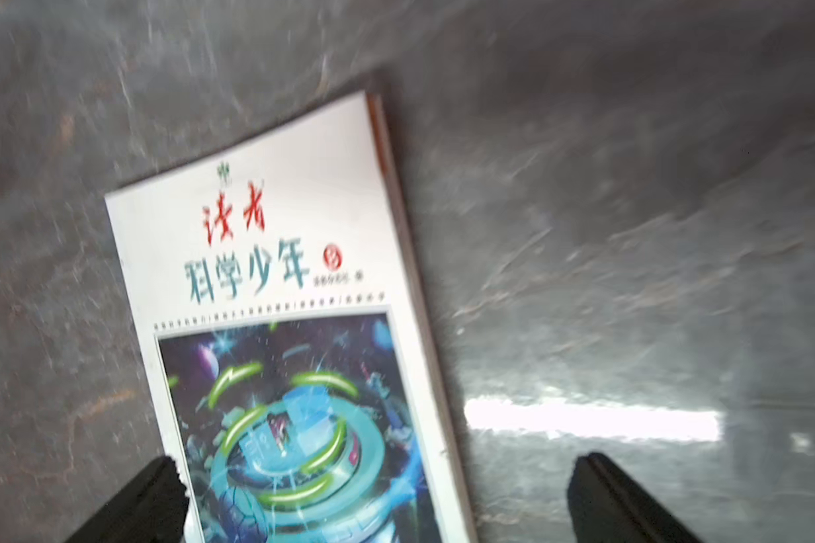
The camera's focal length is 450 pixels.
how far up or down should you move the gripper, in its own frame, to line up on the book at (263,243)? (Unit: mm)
Down 23 mm.
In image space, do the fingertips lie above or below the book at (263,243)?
Below.
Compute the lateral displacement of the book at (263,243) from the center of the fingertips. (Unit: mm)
Left 59 mm.
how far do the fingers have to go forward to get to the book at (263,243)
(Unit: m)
0.145 m.
